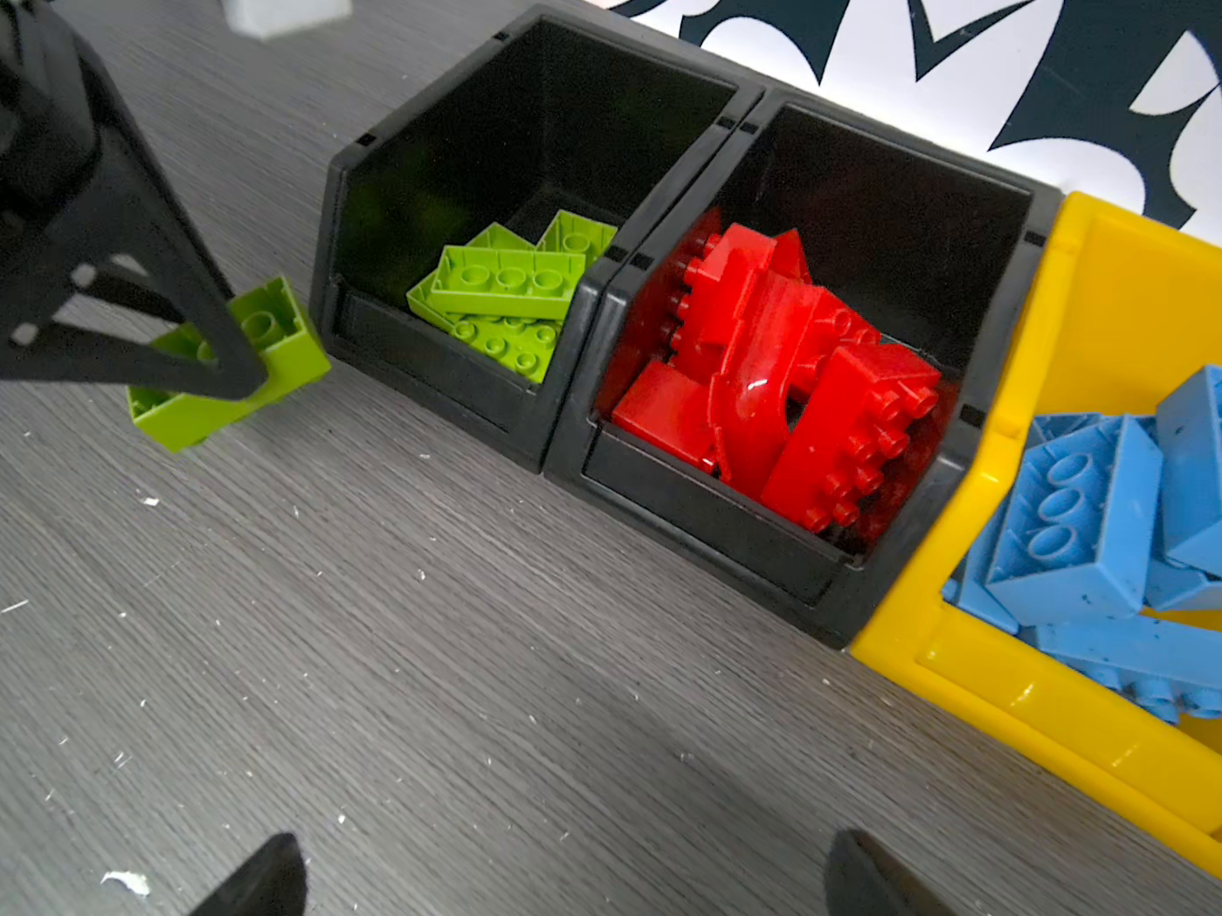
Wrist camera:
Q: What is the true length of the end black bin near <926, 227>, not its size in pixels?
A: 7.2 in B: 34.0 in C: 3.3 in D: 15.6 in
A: A: 7.2 in
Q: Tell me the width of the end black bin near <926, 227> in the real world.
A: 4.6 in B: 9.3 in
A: A: 4.6 in
